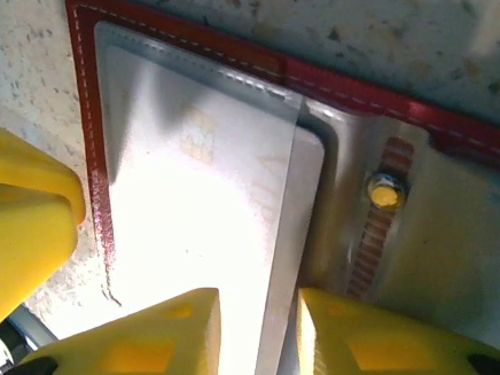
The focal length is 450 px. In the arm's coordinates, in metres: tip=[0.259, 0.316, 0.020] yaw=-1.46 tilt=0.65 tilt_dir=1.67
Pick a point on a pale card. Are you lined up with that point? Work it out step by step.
Pale card: at (194, 196)
Where the gripper would land if it went straight down: (273, 296)
Error right in the image: about -0.021 m
Error up in the image: about 0.017 m
Image right, in the arm's axes = (cos(yaw), sin(yaw)) = (cos(-1.46), sin(-1.46)) = (0.111, -0.994)
Image up, in the arm's axes = (-sin(yaw), cos(yaw)) = (0.994, 0.111)
Move = error right * image right + error up * image up = -0.021 * (0.111, -0.994) + 0.017 * (0.994, 0.111) = (0.015, 0.023) m
Goal = tip + move = (0.259, 0.316) + (0.015, 0.023) = (0.274, 0.339) m
Distance to move = sqrt(0.015^2 + 0.023^2) = 0.027 m
Lined up (within 0.02 m)? 0.027 >= 0.02, so no
